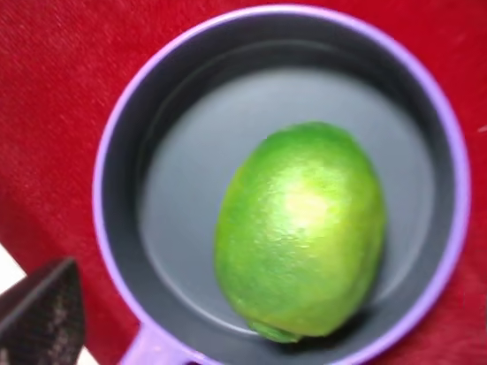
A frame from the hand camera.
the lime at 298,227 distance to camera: 19cm.
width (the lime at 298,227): 6cm.
